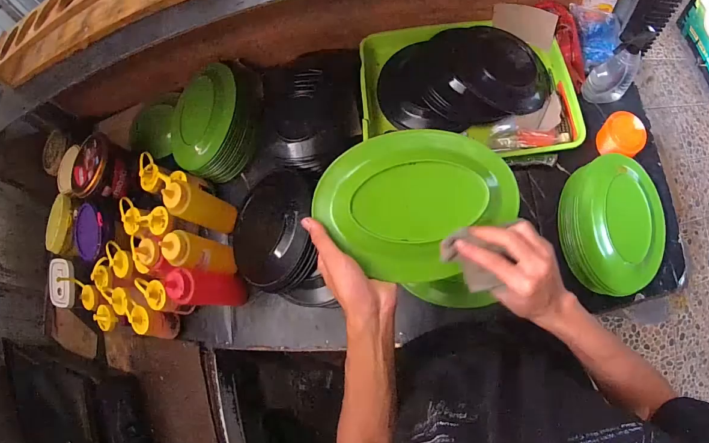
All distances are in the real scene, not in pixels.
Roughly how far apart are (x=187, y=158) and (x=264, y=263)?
27.0 cm

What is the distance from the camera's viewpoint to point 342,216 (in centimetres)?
41.4

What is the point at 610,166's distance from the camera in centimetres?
51.7

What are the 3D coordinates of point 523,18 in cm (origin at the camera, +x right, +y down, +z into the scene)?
(40.1, -49.9, 73.6)

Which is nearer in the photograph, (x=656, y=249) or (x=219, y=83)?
(x=656, y=249)

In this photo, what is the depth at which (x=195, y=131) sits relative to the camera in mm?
685

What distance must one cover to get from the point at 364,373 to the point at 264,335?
33.2 centimetres

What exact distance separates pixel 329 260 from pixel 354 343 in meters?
0.096

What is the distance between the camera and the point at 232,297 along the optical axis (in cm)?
68.8

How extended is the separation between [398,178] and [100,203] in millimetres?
650

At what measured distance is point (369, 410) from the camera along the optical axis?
0.401 meters

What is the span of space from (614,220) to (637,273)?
10.3 cm

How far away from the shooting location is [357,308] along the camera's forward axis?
1.276 ft

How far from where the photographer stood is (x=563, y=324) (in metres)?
0.369

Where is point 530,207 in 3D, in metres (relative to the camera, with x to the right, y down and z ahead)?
(0.310, -0.020, 0.600)

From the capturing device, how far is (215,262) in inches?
24.57

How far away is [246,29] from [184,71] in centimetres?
18.3

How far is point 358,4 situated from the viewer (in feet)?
1.910

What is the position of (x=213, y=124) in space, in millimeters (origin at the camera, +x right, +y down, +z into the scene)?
(-285, -178, 674)
